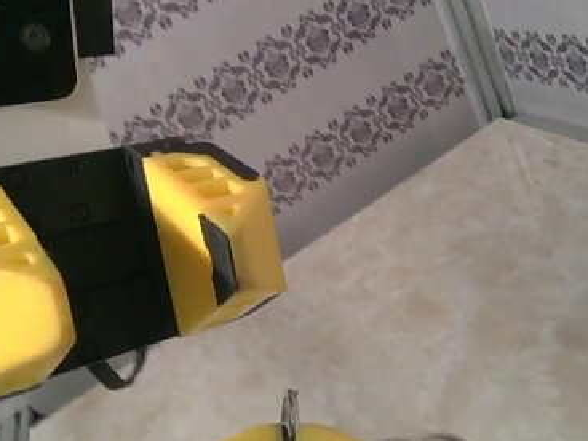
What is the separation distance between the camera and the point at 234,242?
5.94 inches

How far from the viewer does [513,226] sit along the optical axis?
2.082 feet

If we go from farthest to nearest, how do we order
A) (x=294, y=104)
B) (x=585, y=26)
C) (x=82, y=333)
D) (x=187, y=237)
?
(x=294, y=104)
(x=585, y=26)
(x=82, y=333)
(x=187, y=237)

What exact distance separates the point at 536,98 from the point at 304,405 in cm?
49.3

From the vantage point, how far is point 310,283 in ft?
2.35

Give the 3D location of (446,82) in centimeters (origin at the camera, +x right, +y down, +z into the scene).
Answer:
(20.3, -18.4, 83.9)

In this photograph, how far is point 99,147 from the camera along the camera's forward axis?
209 millimetres

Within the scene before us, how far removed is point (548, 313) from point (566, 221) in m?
0.12

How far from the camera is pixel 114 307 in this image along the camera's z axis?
8.11 inches

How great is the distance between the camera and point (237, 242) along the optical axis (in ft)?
0.50

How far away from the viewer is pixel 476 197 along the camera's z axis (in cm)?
70.3

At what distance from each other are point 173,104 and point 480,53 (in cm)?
40.1

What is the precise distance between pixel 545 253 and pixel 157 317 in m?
0.46

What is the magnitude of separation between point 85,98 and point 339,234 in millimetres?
585

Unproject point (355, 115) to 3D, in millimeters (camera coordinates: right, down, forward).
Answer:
(79, -135, 811)

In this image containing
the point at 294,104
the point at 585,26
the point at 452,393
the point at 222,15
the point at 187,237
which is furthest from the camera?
the point at 294,104

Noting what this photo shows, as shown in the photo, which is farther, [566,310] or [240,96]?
[240,96]

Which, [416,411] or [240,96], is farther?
[240,96]

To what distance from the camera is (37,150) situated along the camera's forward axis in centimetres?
20.0

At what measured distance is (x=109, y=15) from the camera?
20.0cm

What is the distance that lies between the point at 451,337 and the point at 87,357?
40.9 cm

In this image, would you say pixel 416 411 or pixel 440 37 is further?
pixel 440 37

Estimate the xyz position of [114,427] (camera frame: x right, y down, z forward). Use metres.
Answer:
(-0.192, 0.221, 0.667)
